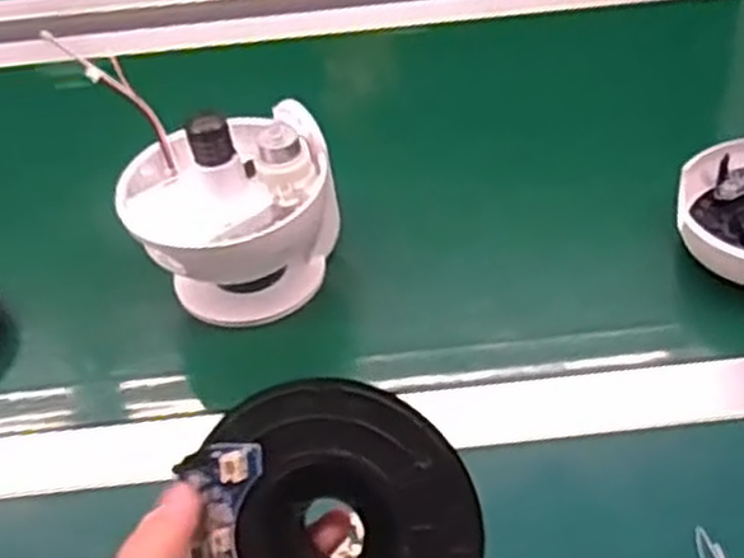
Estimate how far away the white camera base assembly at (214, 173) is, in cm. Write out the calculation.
Edge pixels: (42, 33), (316, 294)
True span: about 22.7 cm
Span in pixels = sqrt((316 - 42)^2 + (294 - 33)^2) = 378 px
Focal length: about 930 px
Depth = focal length * true span / span in pixels = 930 * 22.7 / 378 = 55.8 cm
